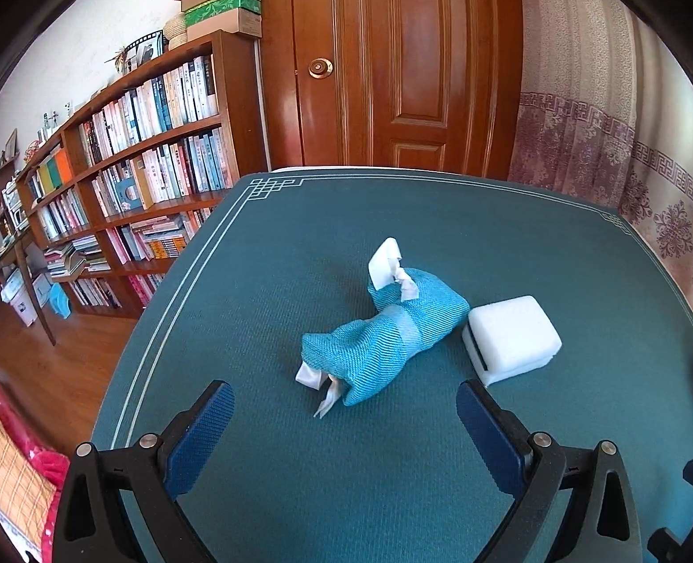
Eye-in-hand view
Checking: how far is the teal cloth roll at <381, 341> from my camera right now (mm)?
132 mm

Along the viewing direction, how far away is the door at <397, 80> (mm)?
660 mm

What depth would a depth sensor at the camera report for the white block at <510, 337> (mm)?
139 mm

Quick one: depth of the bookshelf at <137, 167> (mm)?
671 mm

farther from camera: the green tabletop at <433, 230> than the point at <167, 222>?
no

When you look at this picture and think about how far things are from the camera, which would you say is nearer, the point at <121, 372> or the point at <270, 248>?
the point at <121, 372>

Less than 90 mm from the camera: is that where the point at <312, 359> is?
no

